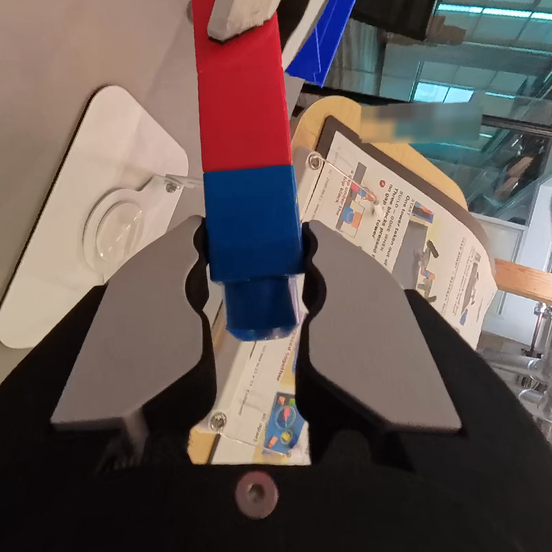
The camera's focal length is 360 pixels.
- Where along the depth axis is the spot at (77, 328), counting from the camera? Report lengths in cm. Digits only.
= 8.0
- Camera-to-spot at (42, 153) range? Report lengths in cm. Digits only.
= 24.0
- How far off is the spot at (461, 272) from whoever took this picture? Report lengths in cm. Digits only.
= 39.4
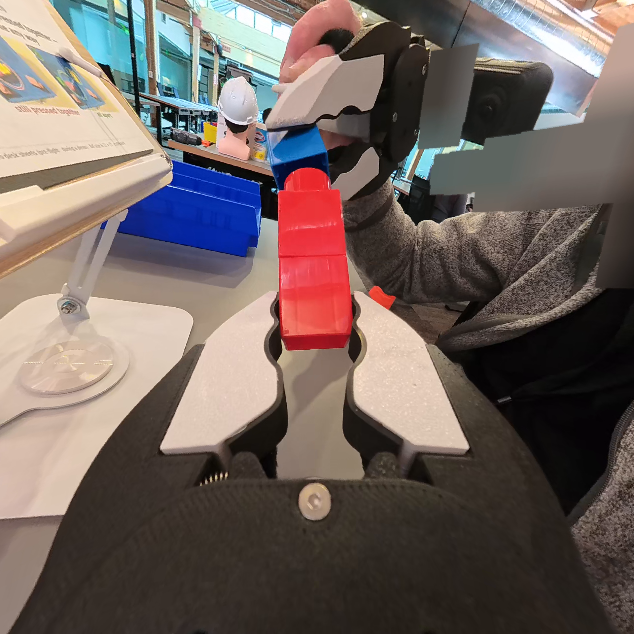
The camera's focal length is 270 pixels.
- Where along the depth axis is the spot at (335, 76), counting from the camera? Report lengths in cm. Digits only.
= 14.9
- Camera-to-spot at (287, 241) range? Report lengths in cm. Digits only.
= 12.3
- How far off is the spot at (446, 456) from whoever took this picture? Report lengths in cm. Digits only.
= 6.1
